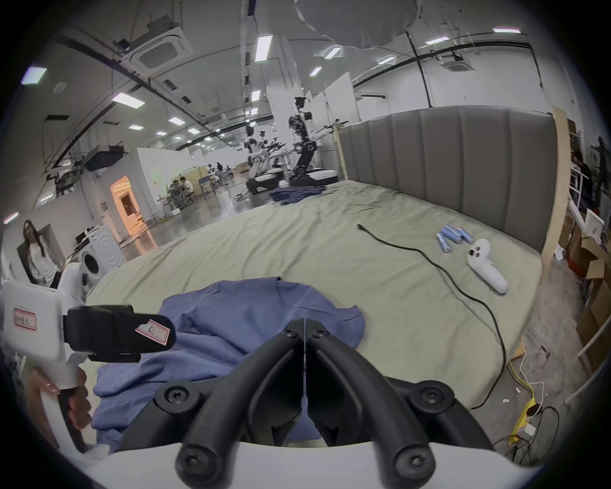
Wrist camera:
(1) Of the surface at <269, 280> and the surface at <346, 151>, which is a longer way from the camera?
Solution: The surface at <346, 151>.
(2) Checking: how far is the surface at <251, 222> from my camera right now? Roughly is fine. Don't use digits.
Solution: Eight hundred fourteen millimetres.
(3) distance camera the surface at <359, 333>
Roughly is fine. Don't use digits.
Solution: Two hundred forty-two millimetres.
